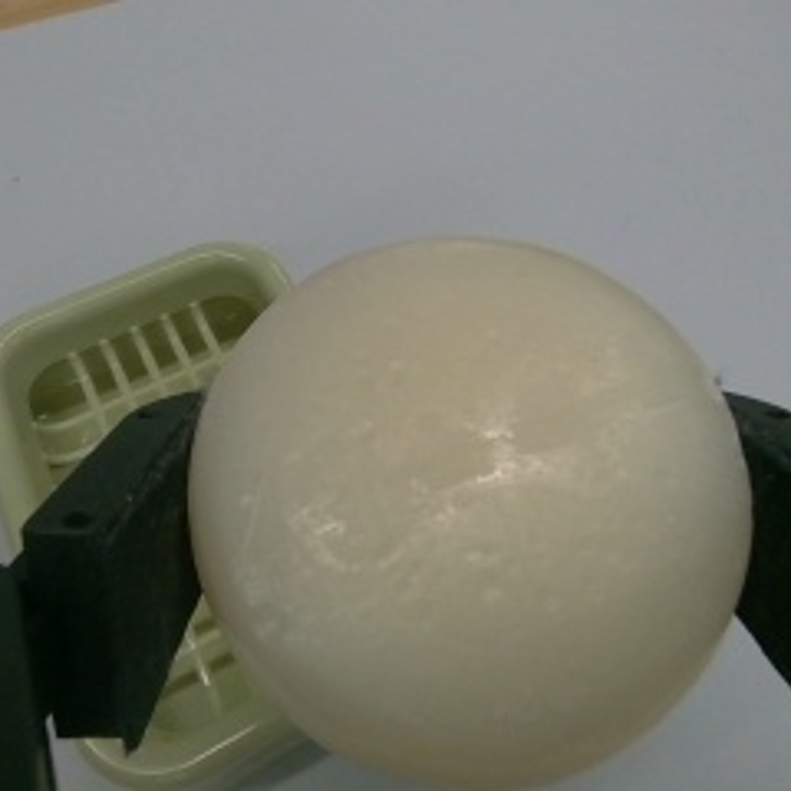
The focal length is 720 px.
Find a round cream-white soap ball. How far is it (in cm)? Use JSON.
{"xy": [469, 479], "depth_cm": 7.1}
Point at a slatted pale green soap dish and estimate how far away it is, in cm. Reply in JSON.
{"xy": [126, 344], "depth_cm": 19.5}
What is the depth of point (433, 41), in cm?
29.3
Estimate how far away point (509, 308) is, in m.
0.079
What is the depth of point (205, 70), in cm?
28.2
